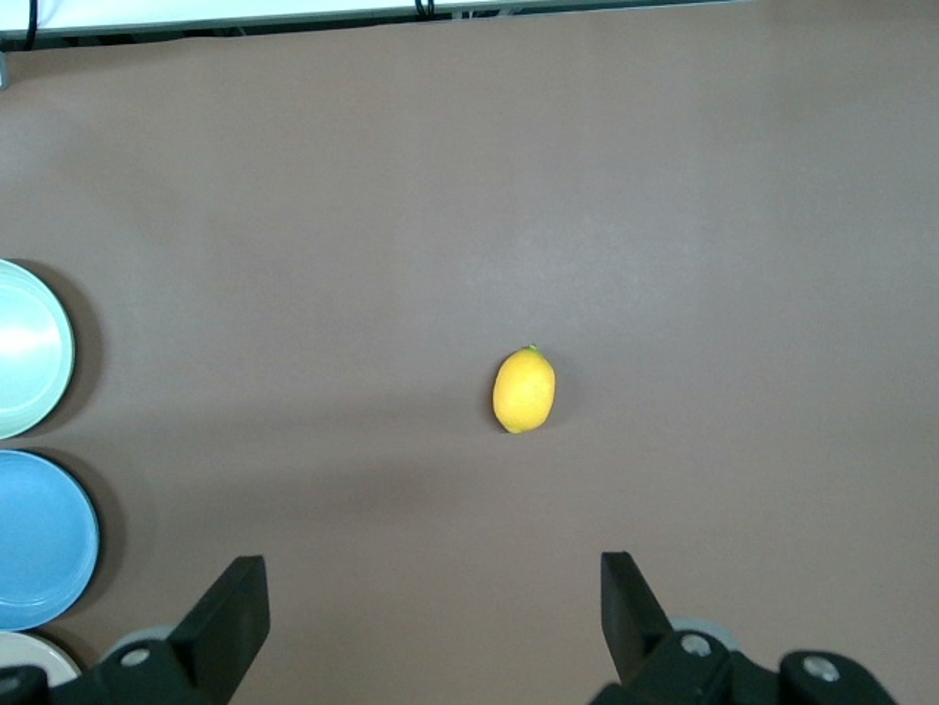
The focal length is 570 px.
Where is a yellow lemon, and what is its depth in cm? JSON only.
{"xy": [523, 392], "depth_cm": 56.8}
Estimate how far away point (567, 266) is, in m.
0.616
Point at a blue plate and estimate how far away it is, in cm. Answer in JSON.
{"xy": [47, 513], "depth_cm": 62.1}
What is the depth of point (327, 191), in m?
0.615
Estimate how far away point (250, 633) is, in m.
0.138
